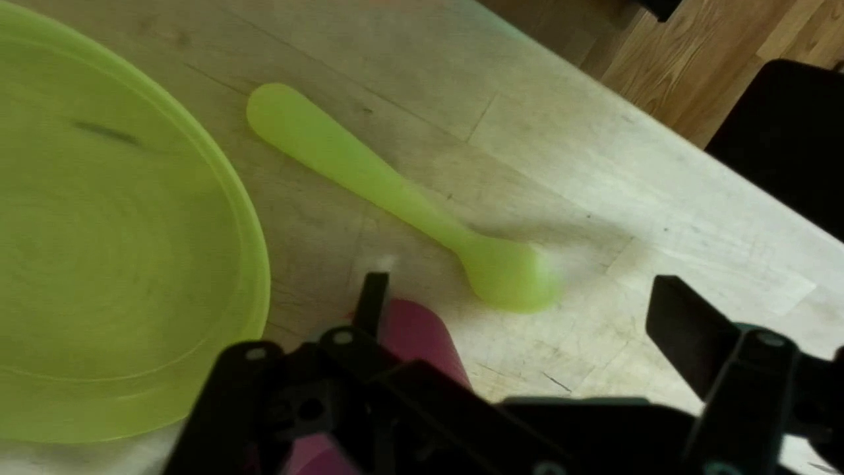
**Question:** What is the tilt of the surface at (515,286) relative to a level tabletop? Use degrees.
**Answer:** around 7 degrees

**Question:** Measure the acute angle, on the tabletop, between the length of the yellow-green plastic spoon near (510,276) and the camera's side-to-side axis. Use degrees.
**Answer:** around 42 degrees

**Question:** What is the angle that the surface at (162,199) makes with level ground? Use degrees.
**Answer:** around 2 degrees

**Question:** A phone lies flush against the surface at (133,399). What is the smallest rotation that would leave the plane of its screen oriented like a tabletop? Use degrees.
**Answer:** around 59 degrees

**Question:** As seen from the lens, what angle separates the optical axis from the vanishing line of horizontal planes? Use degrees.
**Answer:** around 62 degrees

